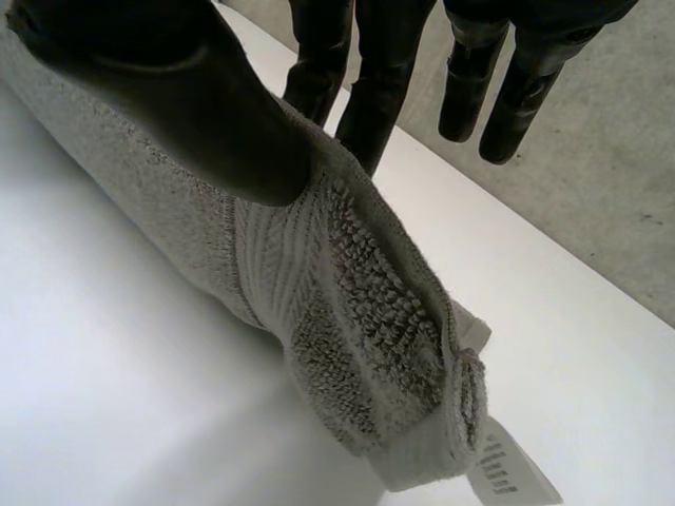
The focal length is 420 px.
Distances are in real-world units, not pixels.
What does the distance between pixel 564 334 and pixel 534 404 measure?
13.4cm

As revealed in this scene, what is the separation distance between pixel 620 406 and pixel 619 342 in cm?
11.2

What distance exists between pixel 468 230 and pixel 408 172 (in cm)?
13.6

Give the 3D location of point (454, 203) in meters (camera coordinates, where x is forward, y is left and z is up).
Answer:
(0.647, -0.187, 0.071)

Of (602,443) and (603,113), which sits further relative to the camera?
(603,113)

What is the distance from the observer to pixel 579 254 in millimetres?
664

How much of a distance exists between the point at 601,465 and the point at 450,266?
25.6 centimetres

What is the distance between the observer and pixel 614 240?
630 millimetres

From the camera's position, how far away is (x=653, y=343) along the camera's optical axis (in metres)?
0.567

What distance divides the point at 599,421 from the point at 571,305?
0.172 metres

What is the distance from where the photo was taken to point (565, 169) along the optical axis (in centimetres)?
64.4

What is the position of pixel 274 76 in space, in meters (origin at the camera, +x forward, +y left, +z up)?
(0.761, 0.109, 0.318)

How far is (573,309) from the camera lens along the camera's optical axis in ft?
1.839

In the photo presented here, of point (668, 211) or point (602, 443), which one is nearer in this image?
point (602, 443)

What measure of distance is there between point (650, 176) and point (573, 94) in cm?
16.0

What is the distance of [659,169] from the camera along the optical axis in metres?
0.573

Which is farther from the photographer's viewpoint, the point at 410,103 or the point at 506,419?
the point at 410,103

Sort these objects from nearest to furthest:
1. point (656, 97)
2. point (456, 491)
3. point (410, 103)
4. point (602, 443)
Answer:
1. point (456, 491)
2. point (602, 443)
3. point (656, 97)
4. point (410, 103)

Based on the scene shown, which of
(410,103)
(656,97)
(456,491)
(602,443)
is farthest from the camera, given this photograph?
(410,103)

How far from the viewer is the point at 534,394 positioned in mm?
436

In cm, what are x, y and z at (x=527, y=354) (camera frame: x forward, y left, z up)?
(47.3, -22.2, -12.0)

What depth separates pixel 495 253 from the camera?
58.8 cm

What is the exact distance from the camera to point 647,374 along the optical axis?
0.517m
